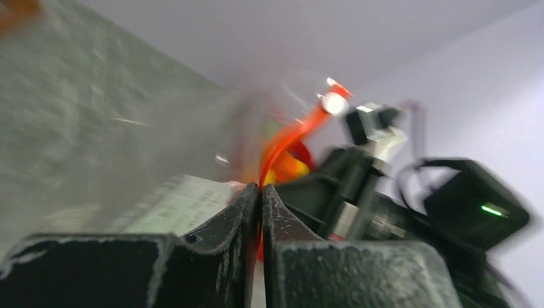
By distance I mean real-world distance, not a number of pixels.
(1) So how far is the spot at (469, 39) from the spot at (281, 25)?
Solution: Approximately 53.9 centimetres.
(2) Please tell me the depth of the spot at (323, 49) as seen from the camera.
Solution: Approximately 70.0 centimetres.
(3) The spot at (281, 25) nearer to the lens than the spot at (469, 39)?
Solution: Yes.
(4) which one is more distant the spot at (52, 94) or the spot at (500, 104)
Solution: The spot at (500, 104).
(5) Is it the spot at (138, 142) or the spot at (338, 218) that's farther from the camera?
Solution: The spot at (138, 142).
